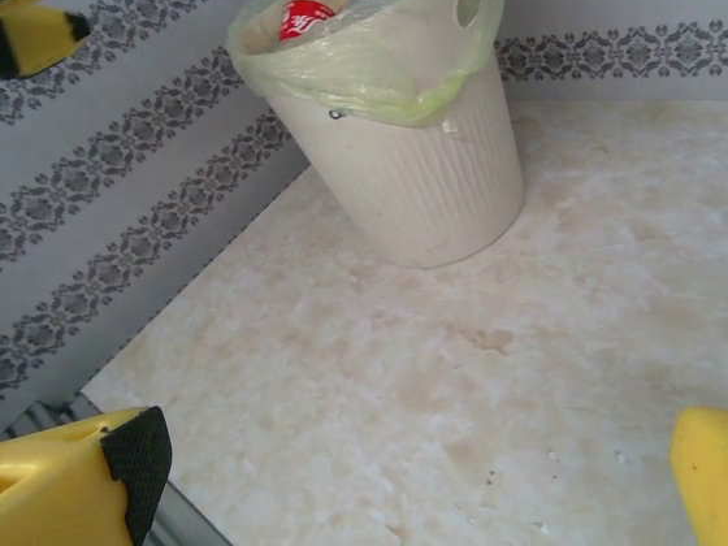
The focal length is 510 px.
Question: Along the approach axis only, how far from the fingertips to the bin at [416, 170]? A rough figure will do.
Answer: Around 42 centimeters

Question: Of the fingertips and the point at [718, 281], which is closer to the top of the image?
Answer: The point at [718, 281]

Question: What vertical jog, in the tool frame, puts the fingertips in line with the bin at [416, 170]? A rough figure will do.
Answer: 9 centimeters down

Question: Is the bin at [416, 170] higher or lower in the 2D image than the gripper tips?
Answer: Higher

